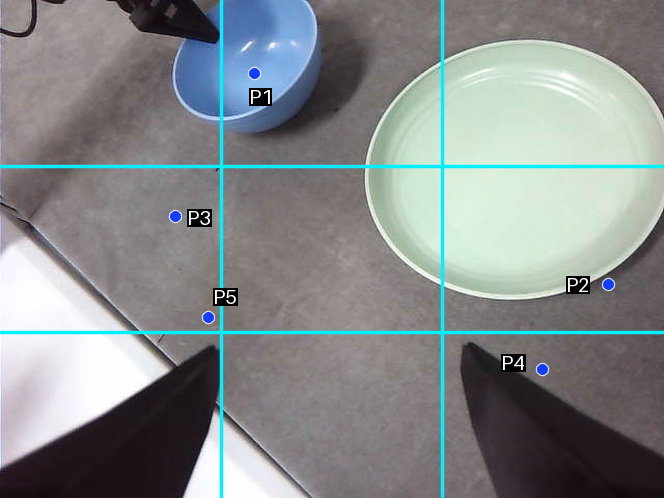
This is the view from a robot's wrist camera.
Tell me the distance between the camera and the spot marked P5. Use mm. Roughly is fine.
387 millimetres
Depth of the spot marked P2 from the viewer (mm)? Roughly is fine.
306 millimetres
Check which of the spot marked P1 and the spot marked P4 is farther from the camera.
the spot marked P1
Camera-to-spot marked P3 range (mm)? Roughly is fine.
433 millimetres
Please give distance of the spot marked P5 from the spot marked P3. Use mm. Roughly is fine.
107 millimetres
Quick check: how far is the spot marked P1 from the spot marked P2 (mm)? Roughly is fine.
356 millimetres
